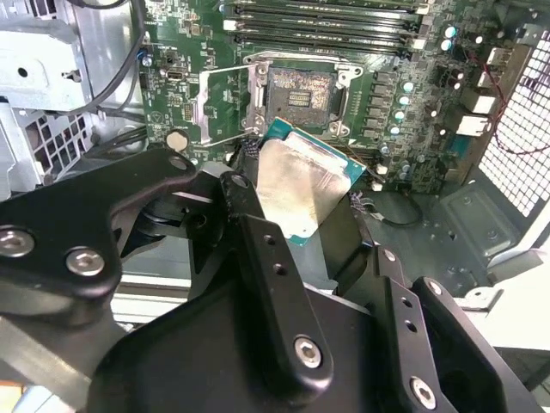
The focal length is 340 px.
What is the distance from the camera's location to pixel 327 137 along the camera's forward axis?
1.070 ft

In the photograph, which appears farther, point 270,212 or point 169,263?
point 169,263

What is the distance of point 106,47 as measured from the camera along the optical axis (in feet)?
0.981

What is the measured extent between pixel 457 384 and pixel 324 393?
0.157 feet

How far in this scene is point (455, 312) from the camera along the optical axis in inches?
3.99

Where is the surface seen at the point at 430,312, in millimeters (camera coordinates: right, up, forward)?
(48, -33, 103)

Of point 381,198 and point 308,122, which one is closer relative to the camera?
point 308,122

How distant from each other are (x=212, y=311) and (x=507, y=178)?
0.280m

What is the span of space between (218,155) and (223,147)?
1.0 cm

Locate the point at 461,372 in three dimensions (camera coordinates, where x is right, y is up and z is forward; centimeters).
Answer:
(4.9, -4.4, 8.9)

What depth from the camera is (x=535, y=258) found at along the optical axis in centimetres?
22.5

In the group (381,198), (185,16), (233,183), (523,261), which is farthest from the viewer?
(381,198)

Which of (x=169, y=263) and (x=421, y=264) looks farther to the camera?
(x=421, y=264)

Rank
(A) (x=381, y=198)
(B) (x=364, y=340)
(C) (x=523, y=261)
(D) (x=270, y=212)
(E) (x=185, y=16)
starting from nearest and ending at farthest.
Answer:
(B) (x=364, y=340)
(D) (x=270, y=212)
(C) (x=523, y=261)
(E) (x=185, y=16)
(A) (x=381, y=198)

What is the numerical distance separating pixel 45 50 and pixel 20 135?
0.073 meters

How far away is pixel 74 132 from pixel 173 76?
0.361ft

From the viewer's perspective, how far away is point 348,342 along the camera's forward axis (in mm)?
77

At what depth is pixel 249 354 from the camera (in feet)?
0.212

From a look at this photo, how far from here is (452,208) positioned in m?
0.298

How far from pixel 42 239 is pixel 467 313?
0.268 m

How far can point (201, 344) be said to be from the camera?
0.202 feet

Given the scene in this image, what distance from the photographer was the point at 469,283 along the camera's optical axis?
0.244 meters

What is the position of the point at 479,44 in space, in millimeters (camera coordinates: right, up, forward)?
(168, 131, 274)
